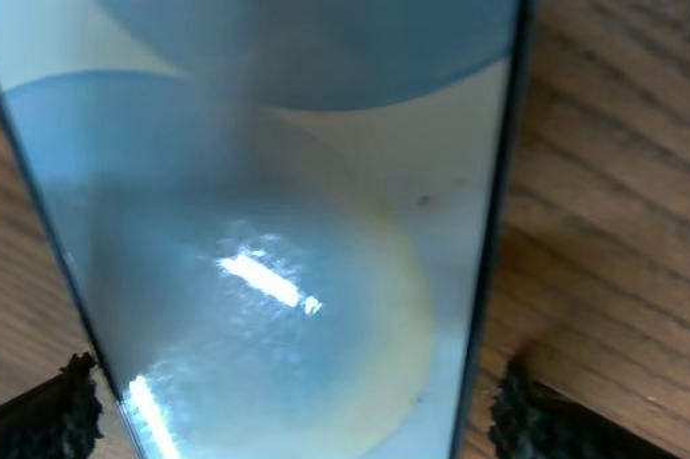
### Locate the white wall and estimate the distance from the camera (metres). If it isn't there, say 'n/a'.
n/a

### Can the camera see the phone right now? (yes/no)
yes

